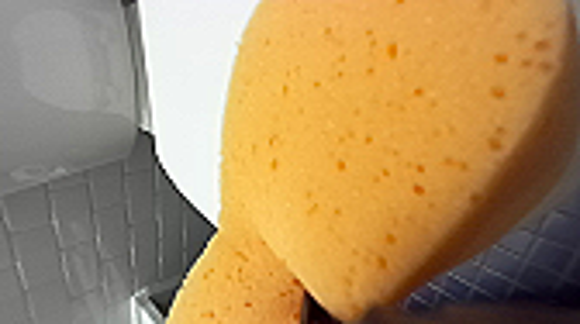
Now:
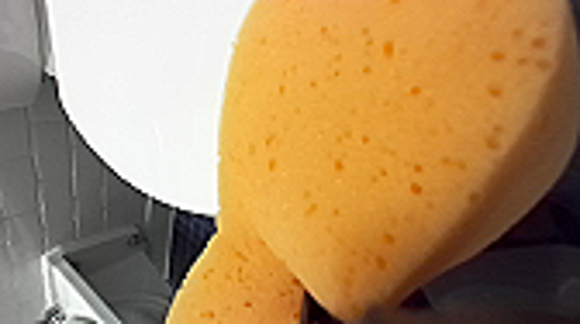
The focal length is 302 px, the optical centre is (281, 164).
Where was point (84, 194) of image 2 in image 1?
[167, 237]
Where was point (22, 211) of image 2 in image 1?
[114, 256]
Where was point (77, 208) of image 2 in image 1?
[161, 250]
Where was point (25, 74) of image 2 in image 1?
[123, 131]
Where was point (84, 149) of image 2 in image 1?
[167, 194]
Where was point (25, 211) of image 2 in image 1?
[119, 255]
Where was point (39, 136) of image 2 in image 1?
[131, 184]
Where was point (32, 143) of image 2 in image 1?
[125, 191]
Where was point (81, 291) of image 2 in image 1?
out of view
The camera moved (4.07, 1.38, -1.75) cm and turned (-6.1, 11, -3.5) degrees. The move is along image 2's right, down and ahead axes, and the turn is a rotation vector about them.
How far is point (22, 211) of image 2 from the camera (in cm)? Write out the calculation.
Match in image 1: (114, 256)
Lens distortion: small
Without the rotation = (114, 256) rotated by (6.1, -11, 3.5) degrees = (29, 219)
Disparity in y = 219 − 211 = 8 px, too small to triangulate
Depth ≈ 76.1 cm
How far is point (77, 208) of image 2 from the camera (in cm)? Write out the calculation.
Match in image 1: (161, 250)
Lens distortion: small
Without the rotation = (161, 250) rotated by (6.1, -11, 3.5) degrees = (87, 213)
Disparity in x = 87 − 77 = 10 px
Pixels from centre = 87 − 281 = -194 px
Depth = (focal length × move right − pixels from centre × move ahead) ÷ disparity = (302 × 4.07 − (-194) × (-1.75)) ÷ 10 = (1229.14 − 339.5) ÷ 10 = 889.64 ÷ 10 = 89.0 cm
